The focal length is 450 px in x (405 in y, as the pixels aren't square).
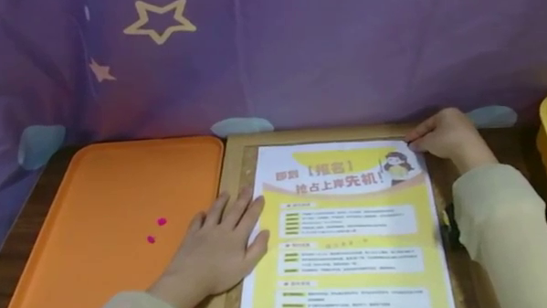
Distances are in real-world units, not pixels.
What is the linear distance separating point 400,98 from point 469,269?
0.23 metres

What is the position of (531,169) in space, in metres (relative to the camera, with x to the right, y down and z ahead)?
(0.312, 0.020, 0.530)

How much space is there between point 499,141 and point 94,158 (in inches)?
21.21

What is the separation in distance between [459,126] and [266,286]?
27.5 cm

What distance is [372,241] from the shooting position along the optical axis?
1.572ft

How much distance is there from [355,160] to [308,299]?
8.09 inches

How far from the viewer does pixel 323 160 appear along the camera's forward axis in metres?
0.57

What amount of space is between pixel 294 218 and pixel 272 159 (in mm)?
106

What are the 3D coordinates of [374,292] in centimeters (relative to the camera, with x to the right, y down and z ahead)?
(10.1, 15.5, 43.7)

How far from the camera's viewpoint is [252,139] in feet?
2.00

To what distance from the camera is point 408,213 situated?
19.54 inches

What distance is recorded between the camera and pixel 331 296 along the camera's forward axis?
1.441 feet

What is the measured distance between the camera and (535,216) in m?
0.35

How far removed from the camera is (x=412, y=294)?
430 mm

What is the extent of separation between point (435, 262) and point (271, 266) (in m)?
0.17

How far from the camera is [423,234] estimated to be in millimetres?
472

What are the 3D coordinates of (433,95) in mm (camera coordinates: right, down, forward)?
(186, -75, 520)

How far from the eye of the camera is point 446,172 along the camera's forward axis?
51.9cm
